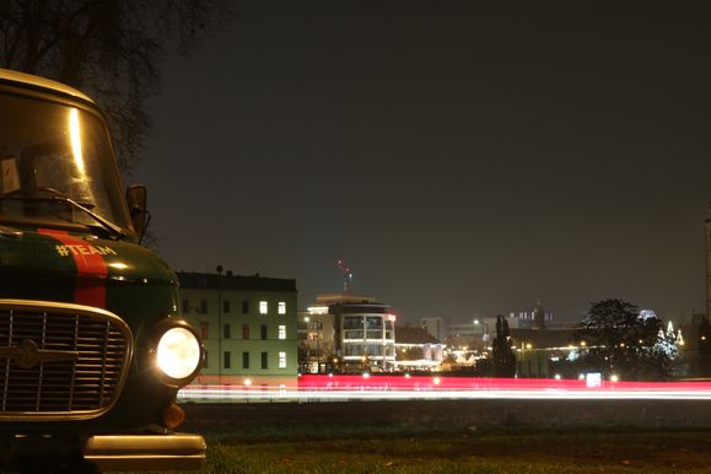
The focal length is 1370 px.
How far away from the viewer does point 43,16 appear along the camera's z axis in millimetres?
17997

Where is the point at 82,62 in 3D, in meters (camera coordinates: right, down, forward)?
(-3.68, -2.36, 18.36)

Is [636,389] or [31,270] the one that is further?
[636,389]

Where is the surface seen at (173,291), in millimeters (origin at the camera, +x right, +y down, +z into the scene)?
(-1016, 306, 7613)

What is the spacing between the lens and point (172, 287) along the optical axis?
764 centimetres

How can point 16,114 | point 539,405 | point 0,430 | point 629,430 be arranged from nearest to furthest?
point 0,430 → point 16,114 → point 629,430 → point 539,405

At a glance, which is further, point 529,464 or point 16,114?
point 529,464

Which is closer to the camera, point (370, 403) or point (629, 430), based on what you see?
point (629, 430)

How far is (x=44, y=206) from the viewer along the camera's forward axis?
768 cm

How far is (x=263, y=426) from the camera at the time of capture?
32.7 m

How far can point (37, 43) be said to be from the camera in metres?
18.0

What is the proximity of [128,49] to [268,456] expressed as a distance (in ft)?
19.1

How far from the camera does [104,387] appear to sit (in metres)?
7.09

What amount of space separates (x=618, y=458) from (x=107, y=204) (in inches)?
466

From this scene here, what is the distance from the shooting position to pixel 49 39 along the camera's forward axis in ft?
59.6

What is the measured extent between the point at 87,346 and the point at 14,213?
39.8 inches

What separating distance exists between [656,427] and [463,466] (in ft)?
59.1

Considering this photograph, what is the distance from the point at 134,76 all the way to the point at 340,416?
2536cm

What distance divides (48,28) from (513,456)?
8564mm

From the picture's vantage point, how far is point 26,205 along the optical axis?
761cm

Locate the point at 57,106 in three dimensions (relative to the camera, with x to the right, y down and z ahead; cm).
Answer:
(-180, -79, 821)

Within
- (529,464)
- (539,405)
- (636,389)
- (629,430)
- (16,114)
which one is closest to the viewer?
(16,114)

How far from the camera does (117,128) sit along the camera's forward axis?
19.2 meters
